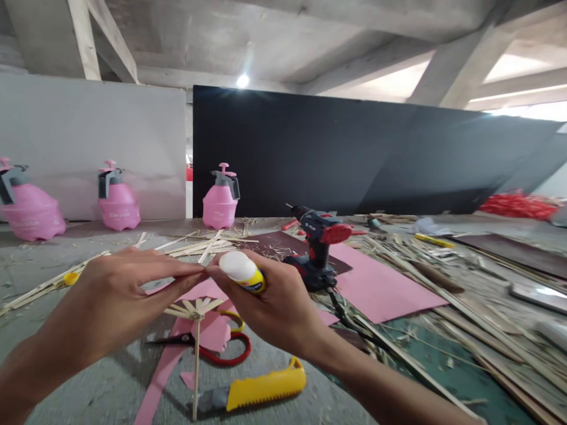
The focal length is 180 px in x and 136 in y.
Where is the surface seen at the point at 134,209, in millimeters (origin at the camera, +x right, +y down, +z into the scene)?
(-496, -15, 509)

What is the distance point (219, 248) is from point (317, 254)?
27.6cm

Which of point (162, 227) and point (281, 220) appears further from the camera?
point (281, 220)

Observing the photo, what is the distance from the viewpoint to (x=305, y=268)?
47.1 centimetres

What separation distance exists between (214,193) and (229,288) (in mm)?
527

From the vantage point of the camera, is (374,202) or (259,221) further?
(374,202)

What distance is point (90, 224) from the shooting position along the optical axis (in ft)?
1.63

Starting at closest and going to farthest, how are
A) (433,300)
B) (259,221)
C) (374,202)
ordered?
1. (433,300)
2. (259,221)
3. (374,202)

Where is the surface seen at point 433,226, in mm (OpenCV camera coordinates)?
(553, 75, 1013)

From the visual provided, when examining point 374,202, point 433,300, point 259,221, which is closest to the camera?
point 433,300

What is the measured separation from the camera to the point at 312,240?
442 mm

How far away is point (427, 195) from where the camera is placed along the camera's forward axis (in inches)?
49.03

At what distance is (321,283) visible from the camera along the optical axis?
18.04 inches

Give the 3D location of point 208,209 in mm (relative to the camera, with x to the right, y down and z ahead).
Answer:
(-265, -15, 632)

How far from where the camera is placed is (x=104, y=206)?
0.43 m

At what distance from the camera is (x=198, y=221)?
70.7 cm

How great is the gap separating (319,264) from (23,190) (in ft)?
2.62

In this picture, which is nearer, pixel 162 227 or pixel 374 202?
pixel 162 227

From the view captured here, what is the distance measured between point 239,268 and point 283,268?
4.9 centimetres

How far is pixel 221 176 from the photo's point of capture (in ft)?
1.96

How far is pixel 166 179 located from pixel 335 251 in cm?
66.6

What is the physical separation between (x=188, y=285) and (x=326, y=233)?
28.8 cm

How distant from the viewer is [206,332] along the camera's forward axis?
286mm
